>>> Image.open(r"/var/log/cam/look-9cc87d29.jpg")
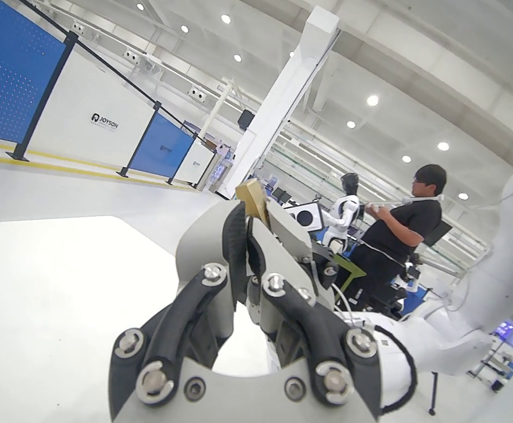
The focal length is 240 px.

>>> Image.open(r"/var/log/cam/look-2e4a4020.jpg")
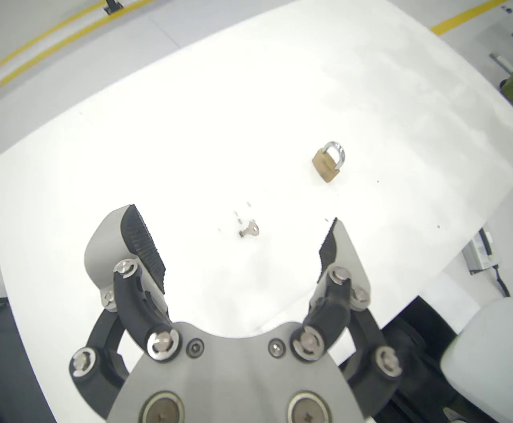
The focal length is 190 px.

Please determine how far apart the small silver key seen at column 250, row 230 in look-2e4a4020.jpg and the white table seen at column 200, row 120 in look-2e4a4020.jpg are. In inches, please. 8.3 in.
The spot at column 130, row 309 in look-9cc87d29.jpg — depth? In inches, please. 15.6 in.
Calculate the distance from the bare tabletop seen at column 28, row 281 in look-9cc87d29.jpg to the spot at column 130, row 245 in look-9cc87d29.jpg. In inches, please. 10.0 in.
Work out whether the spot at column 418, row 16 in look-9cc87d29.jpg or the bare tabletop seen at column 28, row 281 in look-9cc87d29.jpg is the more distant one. The spot at column 418, row 16 in look-9cc87d29.jpg.
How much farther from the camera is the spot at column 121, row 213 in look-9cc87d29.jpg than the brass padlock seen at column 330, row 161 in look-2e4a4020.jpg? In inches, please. 76.6 in.
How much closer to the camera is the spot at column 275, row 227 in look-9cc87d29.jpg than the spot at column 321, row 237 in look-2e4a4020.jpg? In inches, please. 4.7 in.
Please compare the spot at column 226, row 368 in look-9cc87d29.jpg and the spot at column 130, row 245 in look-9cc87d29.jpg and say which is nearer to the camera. The spot at column 226, row 368 in look-9cc87d29.jpg.
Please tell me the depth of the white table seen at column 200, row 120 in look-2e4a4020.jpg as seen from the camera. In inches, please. 12.9 in.
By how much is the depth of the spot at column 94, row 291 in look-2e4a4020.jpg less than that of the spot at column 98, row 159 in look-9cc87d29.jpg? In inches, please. 101.2 in.
